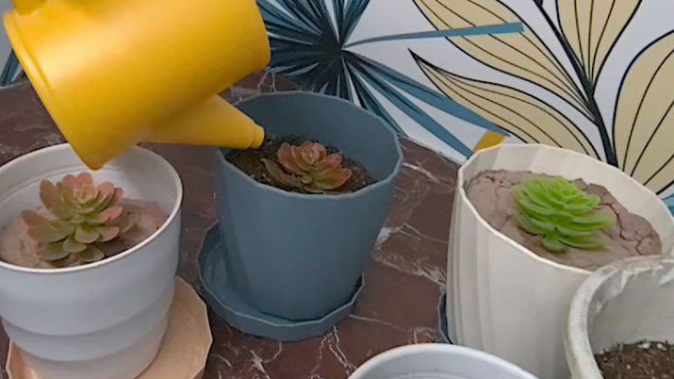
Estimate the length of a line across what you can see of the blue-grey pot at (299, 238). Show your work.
Real span ~ 11.6 cm
Edge pixels: (216, 171), (377, 235)
Span in pixels = sqrt((377 - 216)**2 + (235 - 171)**2) = 173 px
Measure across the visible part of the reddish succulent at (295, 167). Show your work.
Real span ~ 5.8 cm
Edge pixels: (265, 167), (345, 167)
Span in pixels = 345 - 265 = 80 px
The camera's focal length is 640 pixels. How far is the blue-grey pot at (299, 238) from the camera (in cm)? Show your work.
Depth = focal length * real span / span in pixels = 640 * 11.6 / 173 = 42.9 cm
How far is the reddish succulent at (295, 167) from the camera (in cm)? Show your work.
Depth = focal length * real span / span in pixels = 640 * 5.8 / 80 = 46.4 cm
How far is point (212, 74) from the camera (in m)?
0.33
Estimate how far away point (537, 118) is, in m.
0.65
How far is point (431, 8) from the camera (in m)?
0.68
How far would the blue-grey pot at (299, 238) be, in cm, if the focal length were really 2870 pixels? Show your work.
Depth = focal length * real span / span in pixels = 2870 * 11.6 / 173 = 192.4 cm
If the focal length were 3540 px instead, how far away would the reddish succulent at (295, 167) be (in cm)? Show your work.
Depth = focal length * real span / span in pixels = 3540 * 5.8 / 80 = 256.6 cm
